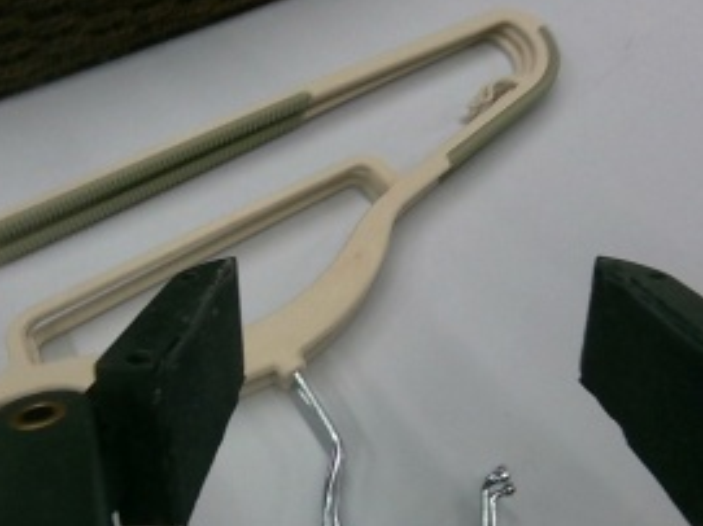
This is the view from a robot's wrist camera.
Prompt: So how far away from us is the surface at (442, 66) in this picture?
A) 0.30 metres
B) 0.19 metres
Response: A)

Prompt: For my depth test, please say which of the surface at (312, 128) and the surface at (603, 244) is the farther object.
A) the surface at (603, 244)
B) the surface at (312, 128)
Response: B)

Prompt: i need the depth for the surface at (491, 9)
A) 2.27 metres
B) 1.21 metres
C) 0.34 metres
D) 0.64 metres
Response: C)

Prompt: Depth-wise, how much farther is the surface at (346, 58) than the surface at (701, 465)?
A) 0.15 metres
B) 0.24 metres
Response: B)

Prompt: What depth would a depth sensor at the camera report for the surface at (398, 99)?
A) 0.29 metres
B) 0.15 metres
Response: A)

